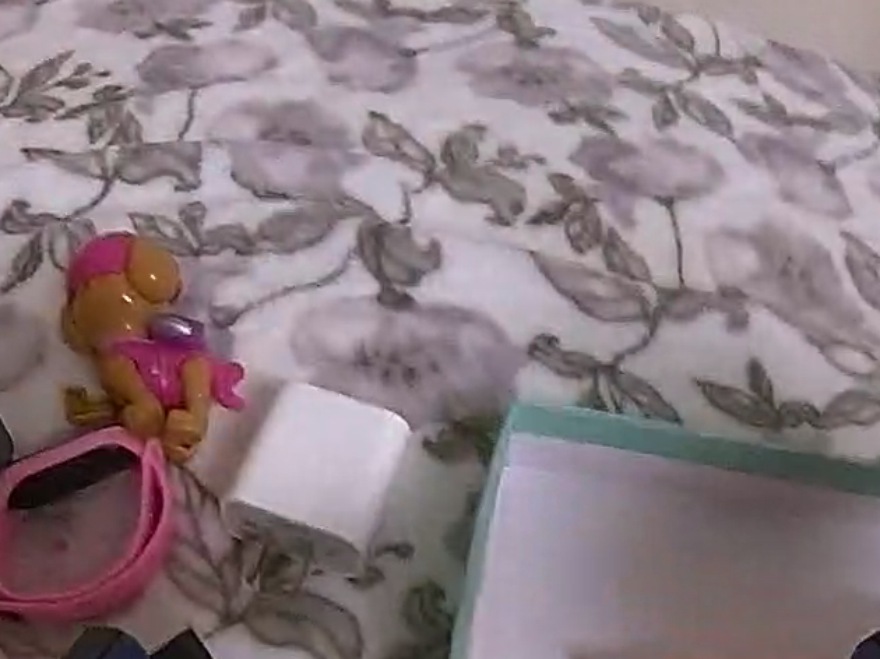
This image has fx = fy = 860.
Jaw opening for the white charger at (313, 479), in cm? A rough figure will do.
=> 4 centimetres
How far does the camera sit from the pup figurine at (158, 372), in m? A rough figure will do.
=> 0.25 metres
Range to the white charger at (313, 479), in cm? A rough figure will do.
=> 23 centimetres
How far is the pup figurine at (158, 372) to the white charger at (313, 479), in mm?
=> 62 millimetres
